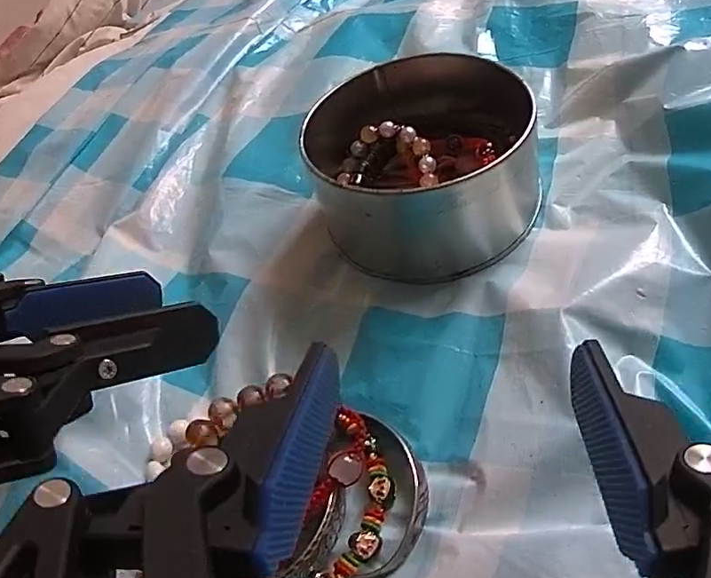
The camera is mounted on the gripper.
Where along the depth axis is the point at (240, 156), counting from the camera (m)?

That's 0.292m.

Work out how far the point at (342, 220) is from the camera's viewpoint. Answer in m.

It's roughly 0.212m from the lens.

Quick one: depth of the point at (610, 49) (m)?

Looks like 0.243m.

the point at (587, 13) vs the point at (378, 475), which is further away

The point at (587, 13) is farther.

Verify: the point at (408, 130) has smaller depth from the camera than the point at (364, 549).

no

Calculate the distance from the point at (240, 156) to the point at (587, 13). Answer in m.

roughly 0.215m

